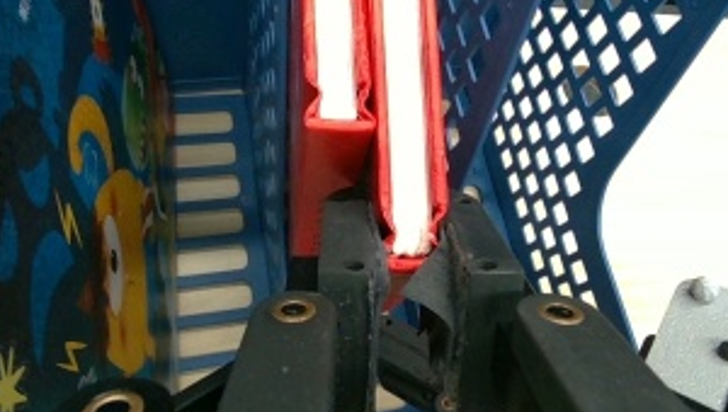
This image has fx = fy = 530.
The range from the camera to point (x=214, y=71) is 14 inches.
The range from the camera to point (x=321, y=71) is 4 inches.
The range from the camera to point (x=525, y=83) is 13 inches.
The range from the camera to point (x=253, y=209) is 13 inches.
